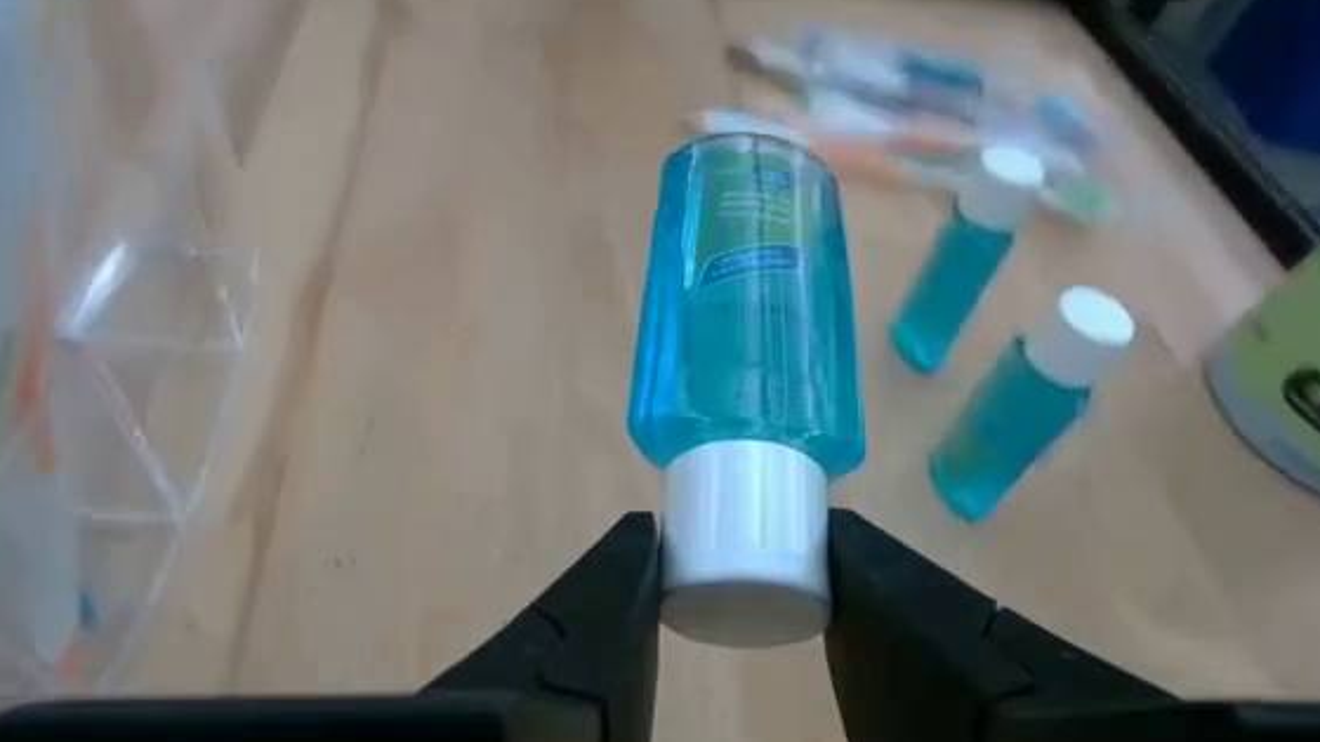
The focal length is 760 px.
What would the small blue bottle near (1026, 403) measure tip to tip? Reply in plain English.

The estimate for the length of the small blue bottle near (1026, 403) is 9.1 cm.

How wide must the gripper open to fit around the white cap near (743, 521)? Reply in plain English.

In reality, the white cap near (743, 521) is 2.0 cm wide.

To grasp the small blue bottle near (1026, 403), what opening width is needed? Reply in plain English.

The small blue bottle near (1026, 403) has a width of 2.8 cm.

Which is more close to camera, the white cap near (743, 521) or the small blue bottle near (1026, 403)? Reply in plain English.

Of the white cap near (743, 521) and the small blue bottle near (1026, 403), the one in front from the camera's view is the white cap.

